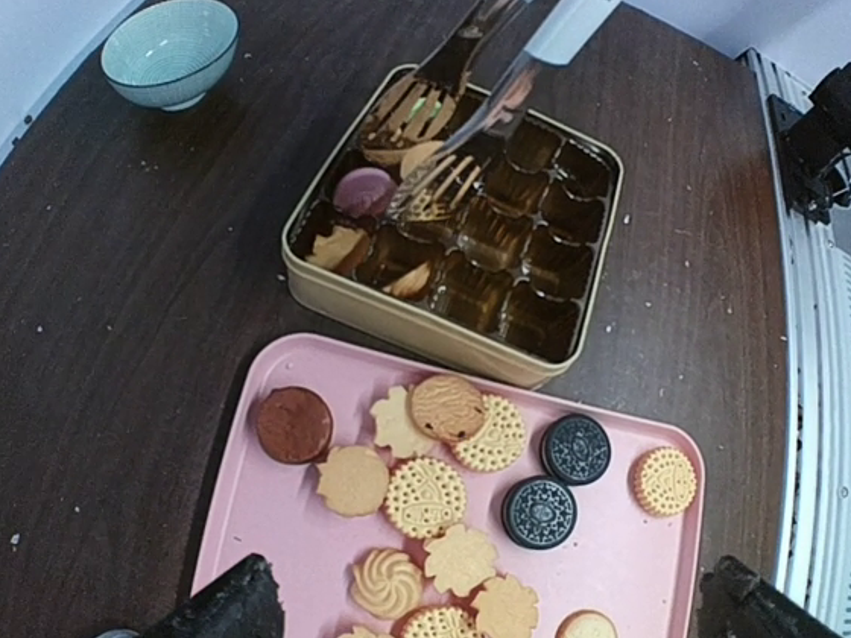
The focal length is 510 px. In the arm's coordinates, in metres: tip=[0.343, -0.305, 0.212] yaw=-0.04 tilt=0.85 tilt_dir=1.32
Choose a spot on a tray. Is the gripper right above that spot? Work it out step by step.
Tray: pixel (626, 562)
Spot straight below the gripper: (410, 554)
Gap right in the image ≈ 0.140 m
Gap up in the image ≈ -0.009 m
Image right, in the arm's axes = (cos(yaw), sin(yaw)) = (cos(-0.04), sin(-0.04)) = (0.999, -0.040)
Image up, in the arm's axes = (-sin(yaw), cos(yaw)) = (0.040, 0.999)
Move = gap right × image right + gap up × image up = 0.140 × (0.999, -0.040) + (-0.009) × (0.040, 0.999) = (0.140, -0.015) m
Target = tip + move = (0.343, -0.305) + (0.140, -0.015) = (0.483, -0.320) m
Distance to move = √(0.140² + (-0.015)²) = 0.141 m
Lined up (within 0.02 m)? 0.141 ≥ 0.02, so no
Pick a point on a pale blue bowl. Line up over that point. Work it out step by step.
Pale blue bowl: pixel (173, 47)
Spot straight below the gripper: (410, 554)
Gap right in the image ≈ -0.230 m
Gap up in the image ≈ 0.347 m
Image right, in the arm's axes = (cos(yaw), sin(yaw)) = (cos(-0.04), sin(-0.04)) = (0.999, -0.040)
Image up, in the arm's axes = (-sin(yaw), cos(yaw)) = (0.040, 0.999)
Move = gap right × image right + gap up × image up = -0.230 × (0.999, -0.040) + 0.347 × (0.040, 0.999) = (-0.216, 0.356) m
Target = tip + move = (0.343, -0.305) + (-0.216, 0.356) = (0.127, 0.051) m
Distance to move = √((-0.216)² + 0.356²) = 0.416 m
Already lined up (within 0.02 m)? 0.416 ≥ 0.02, so no
